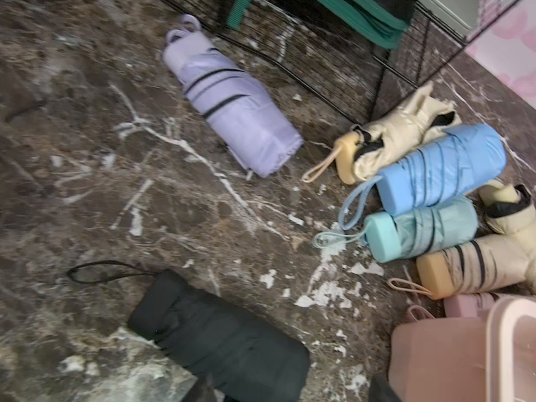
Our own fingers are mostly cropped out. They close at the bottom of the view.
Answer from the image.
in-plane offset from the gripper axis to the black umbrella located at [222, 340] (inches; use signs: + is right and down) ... -2.3, 4.0
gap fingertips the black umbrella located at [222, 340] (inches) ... 6.4
